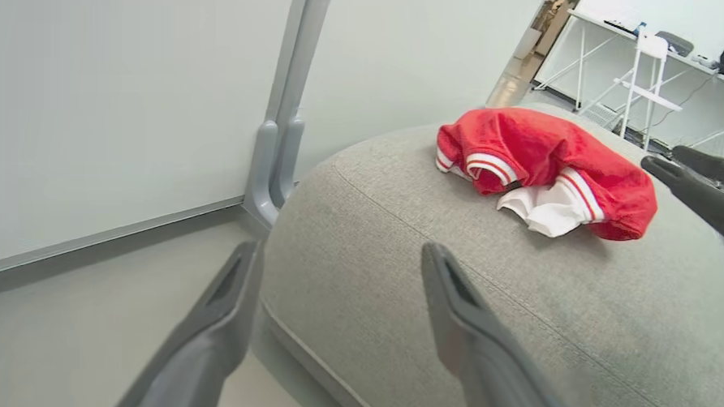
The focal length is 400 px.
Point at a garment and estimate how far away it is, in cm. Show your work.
Location: (540, 164)
Edges: (458, 118), (644, 232)
Span in the image = √((644 - 458)² + (232 - 118)²) = 218 px
Physical span ≈ 21.7 cm
Depth = focal length × physical span / span in the image = 400 × 21.7 / 218 = 39.8 cm
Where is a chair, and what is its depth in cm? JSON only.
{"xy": [652, 47], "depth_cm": 258.0}
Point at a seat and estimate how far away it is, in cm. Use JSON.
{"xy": [384, 332], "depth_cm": 41.3}
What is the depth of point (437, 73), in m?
1.04
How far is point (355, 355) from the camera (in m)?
0.45
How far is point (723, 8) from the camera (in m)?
2.74
